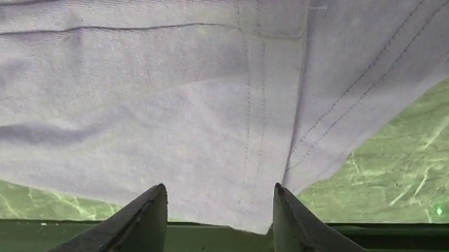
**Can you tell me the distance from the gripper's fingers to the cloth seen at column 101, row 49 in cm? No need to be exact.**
7 centimeters

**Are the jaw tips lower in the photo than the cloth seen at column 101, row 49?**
yes

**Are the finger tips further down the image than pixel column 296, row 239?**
no

